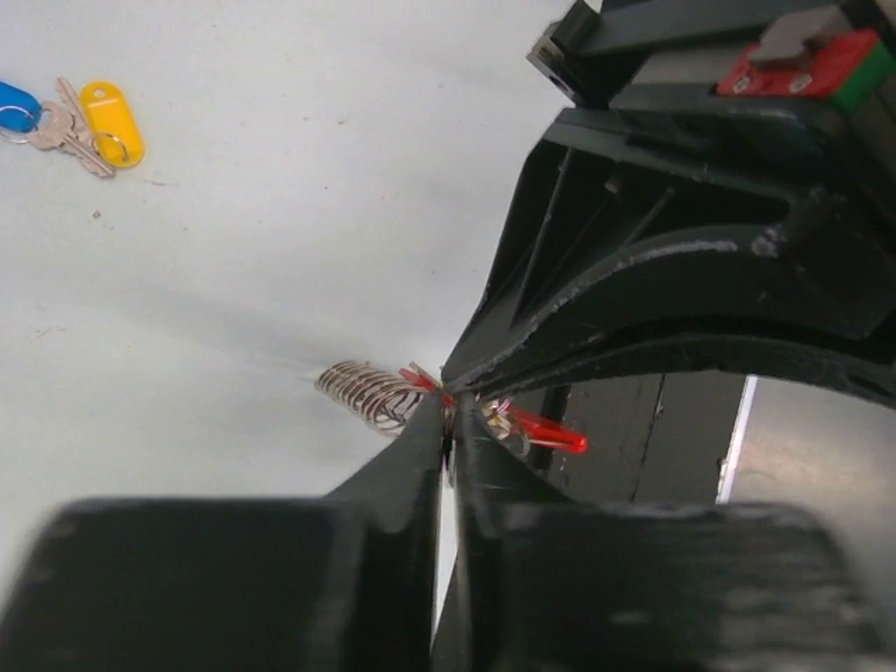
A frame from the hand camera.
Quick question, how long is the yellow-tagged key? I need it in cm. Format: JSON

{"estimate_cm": 5.0}

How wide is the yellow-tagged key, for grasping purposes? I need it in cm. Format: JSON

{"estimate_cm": 2.1}

